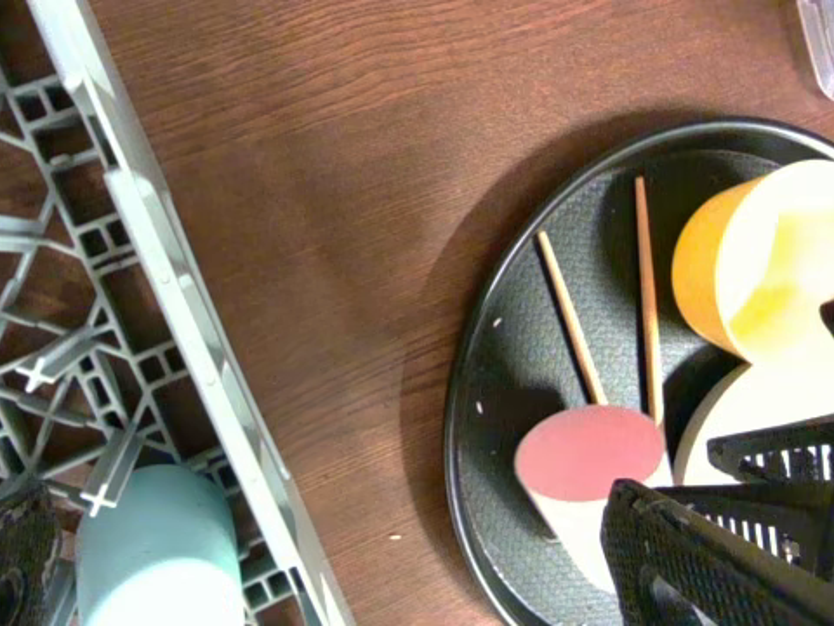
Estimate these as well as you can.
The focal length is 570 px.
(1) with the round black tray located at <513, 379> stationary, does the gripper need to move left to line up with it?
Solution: nope
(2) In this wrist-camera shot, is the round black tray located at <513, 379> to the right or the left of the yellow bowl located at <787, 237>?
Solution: left
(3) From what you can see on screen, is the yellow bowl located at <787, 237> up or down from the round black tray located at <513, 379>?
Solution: up
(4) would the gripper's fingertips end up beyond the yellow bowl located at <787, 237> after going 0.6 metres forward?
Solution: yep
